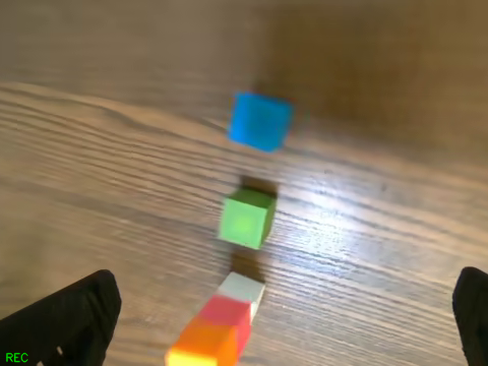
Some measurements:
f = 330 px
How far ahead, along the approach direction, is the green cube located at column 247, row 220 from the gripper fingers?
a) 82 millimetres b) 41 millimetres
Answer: a
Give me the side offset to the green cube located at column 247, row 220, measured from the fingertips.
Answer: Left by 18 millimetres
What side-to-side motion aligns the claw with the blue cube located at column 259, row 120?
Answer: Left by 11 millimetres
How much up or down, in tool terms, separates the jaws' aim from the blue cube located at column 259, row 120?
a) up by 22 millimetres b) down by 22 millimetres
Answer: a
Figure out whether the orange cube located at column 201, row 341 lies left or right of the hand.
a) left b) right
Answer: a
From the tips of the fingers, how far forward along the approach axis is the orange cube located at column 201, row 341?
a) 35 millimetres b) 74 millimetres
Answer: a
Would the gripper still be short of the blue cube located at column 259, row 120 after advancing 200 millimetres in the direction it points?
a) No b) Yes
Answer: a
